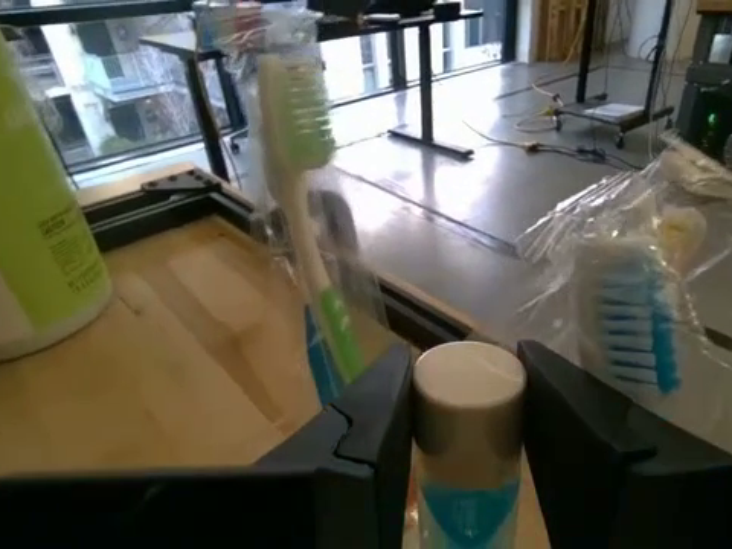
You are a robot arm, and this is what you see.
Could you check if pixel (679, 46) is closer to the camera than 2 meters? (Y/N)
N
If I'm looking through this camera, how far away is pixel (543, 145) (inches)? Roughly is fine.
117 inches
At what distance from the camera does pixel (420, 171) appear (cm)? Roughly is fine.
279 centimeters
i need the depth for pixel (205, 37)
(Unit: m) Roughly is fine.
1.94 meters
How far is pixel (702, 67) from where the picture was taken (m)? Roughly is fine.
2.18 meters
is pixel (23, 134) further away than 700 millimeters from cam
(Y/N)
N
